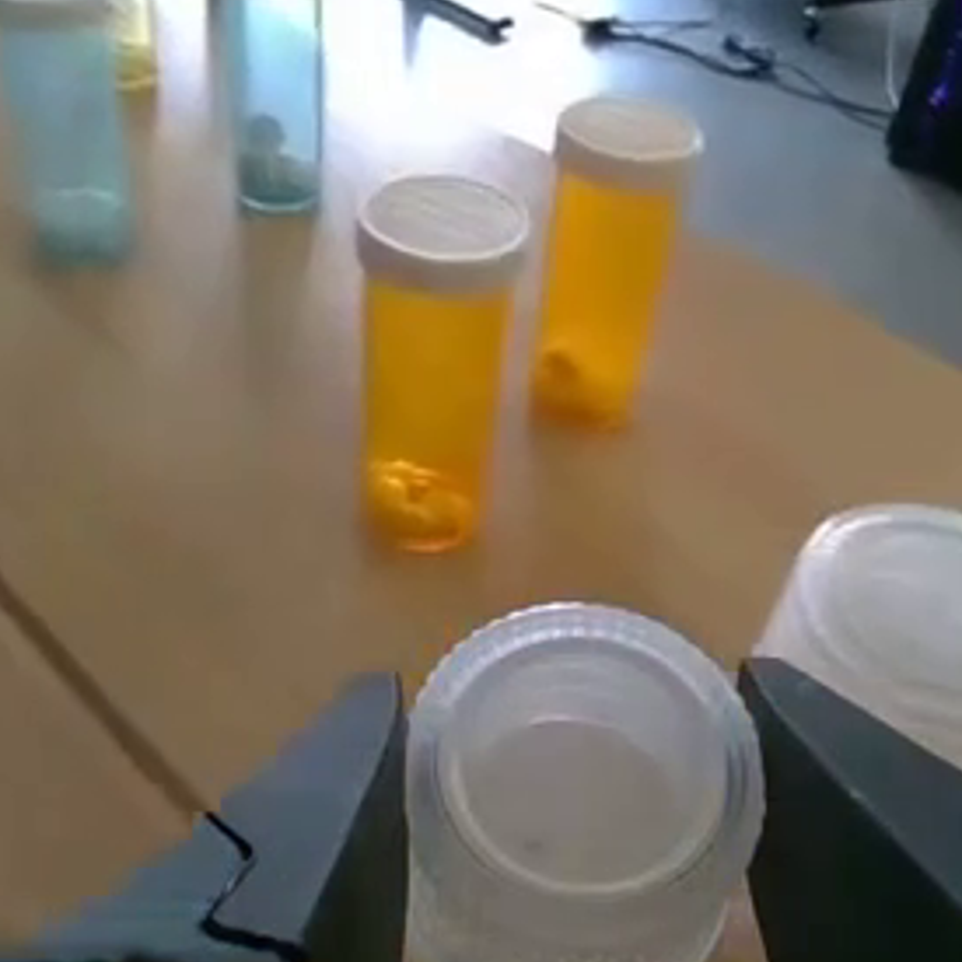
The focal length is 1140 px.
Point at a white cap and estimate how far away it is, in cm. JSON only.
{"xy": [627, 145], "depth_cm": 19.4}
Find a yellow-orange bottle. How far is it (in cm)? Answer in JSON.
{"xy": [439, 222], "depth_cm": 16.8}
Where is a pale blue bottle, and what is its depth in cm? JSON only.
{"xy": [50, 5], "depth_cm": 21.9}
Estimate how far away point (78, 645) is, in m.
0.184
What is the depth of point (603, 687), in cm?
9.7
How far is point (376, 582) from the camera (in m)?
0.199
